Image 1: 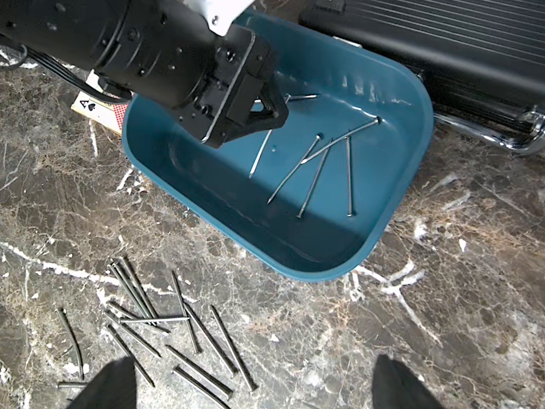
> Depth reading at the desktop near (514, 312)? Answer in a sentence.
Along the camera's viewing axis, the desktop near (514, 312) is 10.5 inches out.
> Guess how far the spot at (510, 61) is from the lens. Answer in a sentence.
The spot at (510, 61) has a depth from the camera of 9.4 inches.
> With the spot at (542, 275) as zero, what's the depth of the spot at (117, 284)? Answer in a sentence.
Taking the spot at (542, 275) as the reference, the spot at (117, 284) is farther away by 3.5 inches.
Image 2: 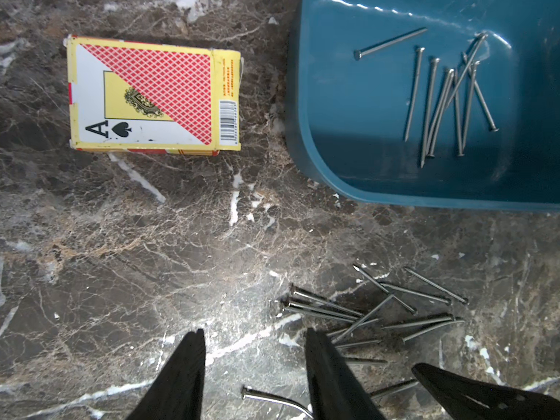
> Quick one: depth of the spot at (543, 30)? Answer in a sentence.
The estimated depth of the spot at (543, 30) from the camera is 8.8 inches.
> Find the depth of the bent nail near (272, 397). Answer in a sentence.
The camera is separated from the bent nail near (272, 397) by 8.3 inches.
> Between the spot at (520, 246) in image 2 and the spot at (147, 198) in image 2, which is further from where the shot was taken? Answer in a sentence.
Of the spot at (147, 198) in image 2 and the spot at (520, 246) in image 2, the one with the larger depth is the spot at (520, 246) in image 2.
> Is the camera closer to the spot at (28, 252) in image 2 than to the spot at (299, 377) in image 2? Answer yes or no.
Yes.
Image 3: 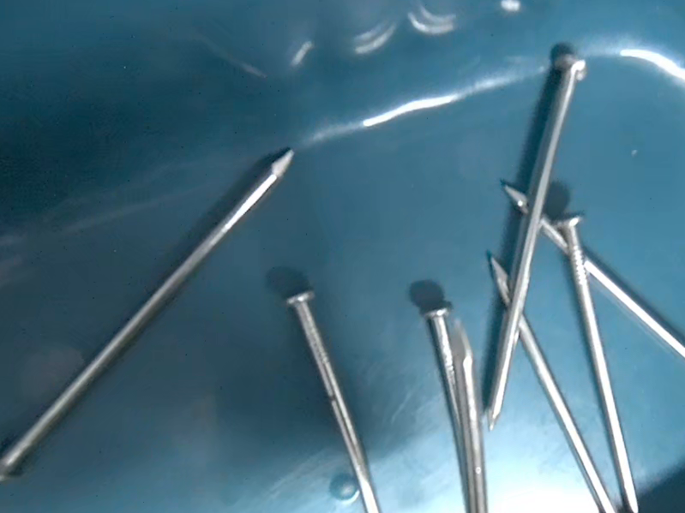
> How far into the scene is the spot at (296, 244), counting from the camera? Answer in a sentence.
From the viewpoint of this photo, the spot at (296, 244) is 4.7 inches away.
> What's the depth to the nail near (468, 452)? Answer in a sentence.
The nail near (468, 452) appears at a camera distance of 4.7 inches.
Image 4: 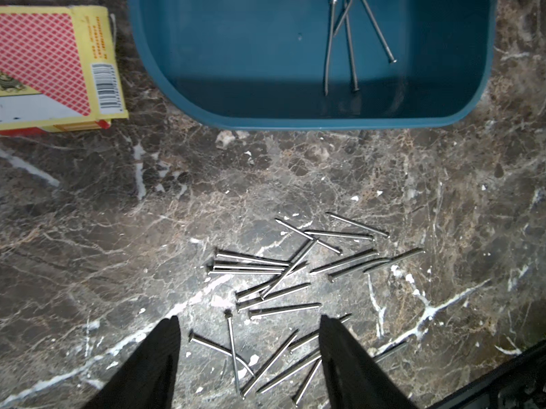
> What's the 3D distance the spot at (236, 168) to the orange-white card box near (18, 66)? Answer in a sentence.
Measured point to point, the spot at (236, 168) and the orange-white card box near (18, 66) are 5.8 inches apart.
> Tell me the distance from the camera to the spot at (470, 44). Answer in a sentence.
The spot at (470, 44) is at a depth of 7.4 inches.
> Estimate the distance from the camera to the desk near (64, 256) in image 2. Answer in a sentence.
The distance from the camera to the desk near (64, 256) in image 2 is 6.4 inches.
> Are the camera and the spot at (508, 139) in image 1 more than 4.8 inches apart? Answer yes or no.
Yes.
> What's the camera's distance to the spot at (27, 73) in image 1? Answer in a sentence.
The range from the camera to the spot at (27, 73) in image 1 is 18.1 inches.
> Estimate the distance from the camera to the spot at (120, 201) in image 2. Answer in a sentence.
The spot at (120, 201) in image 2 is at a depth of 6.6 inches.
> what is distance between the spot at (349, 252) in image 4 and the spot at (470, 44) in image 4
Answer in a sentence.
The distance from the spot at (349, 252) in image 4 to the spot at (470, 44) in image 4 is 7.2 inches.
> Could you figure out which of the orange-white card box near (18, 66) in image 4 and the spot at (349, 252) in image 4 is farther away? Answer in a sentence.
Of the orange-white card box near (18, 66) in image 4 and the spot at (349, 252) in image 4, the more remote from the camera is the spot at (349, 252) in image 4.
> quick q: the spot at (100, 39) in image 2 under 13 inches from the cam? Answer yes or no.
Yes.
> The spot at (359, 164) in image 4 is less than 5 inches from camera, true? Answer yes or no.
No.
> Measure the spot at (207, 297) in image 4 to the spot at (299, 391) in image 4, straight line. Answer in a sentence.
The spot at (207, 297) in image 4 and the spot at (299, 391) in image 4 sit about 5.3 inches from each other.
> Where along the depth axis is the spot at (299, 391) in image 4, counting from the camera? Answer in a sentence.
The picture puts the spot at (299, 391) in image 4 at a depth of 9.2 inches.
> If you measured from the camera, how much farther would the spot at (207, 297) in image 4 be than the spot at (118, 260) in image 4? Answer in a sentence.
Subtracting the depth of the spot at (118, 260) in image 4 from that of the spot at (207, 297) in image 4 gives 1.1 inches.
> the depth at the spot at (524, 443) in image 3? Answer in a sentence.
From where the picture was taken, the spot at (524, 443) in image 3 is about 4.8 inches away.
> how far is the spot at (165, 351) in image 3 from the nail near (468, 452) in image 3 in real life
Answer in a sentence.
Measured in 3D, the distance from the nail near (468, 452) in image 3 to the spot at (165, 351) in image 3 is 2.5 inches.
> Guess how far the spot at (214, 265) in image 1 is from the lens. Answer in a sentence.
The distance between the lens and the spot at (214, 265) in image 1 is 13.1 inches.
